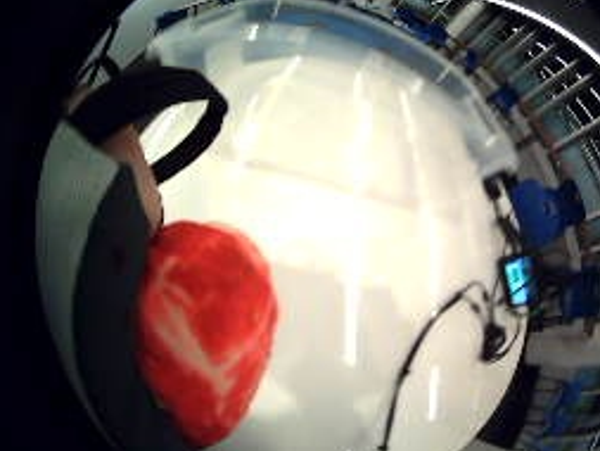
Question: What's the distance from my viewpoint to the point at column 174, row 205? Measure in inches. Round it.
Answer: 10 in

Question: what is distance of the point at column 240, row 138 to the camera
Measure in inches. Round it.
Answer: 12 in

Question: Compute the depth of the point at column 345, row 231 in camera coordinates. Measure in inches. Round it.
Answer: 11 in

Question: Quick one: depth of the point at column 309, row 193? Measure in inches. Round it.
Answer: 11 in

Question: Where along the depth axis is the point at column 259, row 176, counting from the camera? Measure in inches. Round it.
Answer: 11 in

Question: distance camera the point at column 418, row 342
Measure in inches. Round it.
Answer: 8 in

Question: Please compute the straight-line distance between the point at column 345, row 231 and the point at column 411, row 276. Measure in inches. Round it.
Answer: 5 in

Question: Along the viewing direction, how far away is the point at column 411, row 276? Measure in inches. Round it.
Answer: 10 in

